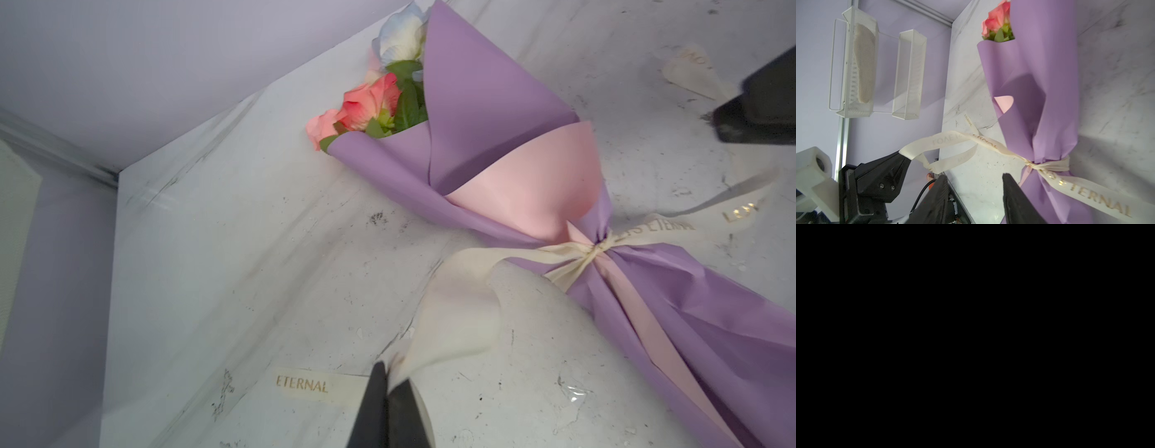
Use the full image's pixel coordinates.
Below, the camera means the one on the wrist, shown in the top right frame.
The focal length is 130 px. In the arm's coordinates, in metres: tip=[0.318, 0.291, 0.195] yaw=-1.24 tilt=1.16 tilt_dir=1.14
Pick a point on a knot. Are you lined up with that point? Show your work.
Knot: at (1029, 164)
Going straight down, the gripper lands at: (1058, 162)
Error right in the picture ≈ -0.027 m
Error up in the picture ≈ -0.005 m
Picture right, in the arm's axes = (cos(yaw), sin(yaw)) = (cos(-1.24), sin(-1.24)) = (0.325, -0.946)
Picture up, in the arm's axes = (-sin(yaw), cos(yaw)) = (0.946, 0.325)
Move = error right × picture right + error up × picture up = -0.027 × (0.325, -0.946) + (-0.005) × (0.946, 0.325) = (-0.014, 0.024) m
Target = tip + move = (0.318, 0.291) + (-0.014, 0.024) = (0.304, 0.315) m
Distance to move = √((-0.014)² + 0.024²) = 0.028 m
Lined up (within 0.02 m)? 0.028 ≥ 0.02, so no
